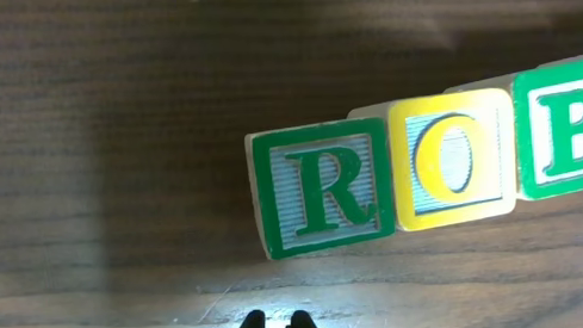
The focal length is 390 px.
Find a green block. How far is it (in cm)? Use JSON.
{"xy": [572, 98], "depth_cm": 8.9}
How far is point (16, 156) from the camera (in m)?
0.104
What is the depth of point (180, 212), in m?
0.112
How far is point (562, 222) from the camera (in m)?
0.127
